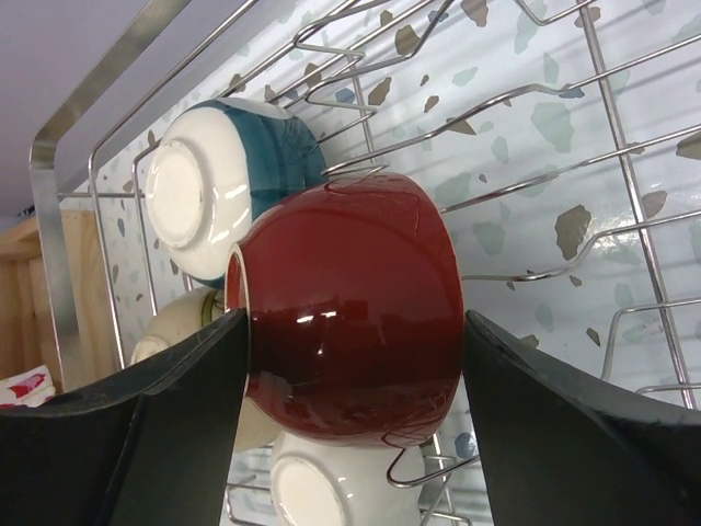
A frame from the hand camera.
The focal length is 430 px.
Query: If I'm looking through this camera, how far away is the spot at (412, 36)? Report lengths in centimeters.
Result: 24.0 centimeters.
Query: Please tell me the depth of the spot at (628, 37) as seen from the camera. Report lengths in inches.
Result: 7.2 inches.
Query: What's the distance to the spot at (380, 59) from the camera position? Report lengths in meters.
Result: 0.253 meters.
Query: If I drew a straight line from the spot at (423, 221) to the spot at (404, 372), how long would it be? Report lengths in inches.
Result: 1.8 inches.
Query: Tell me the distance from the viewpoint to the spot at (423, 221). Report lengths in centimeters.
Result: 13.6 centimeters.
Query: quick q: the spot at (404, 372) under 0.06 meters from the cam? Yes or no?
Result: No.
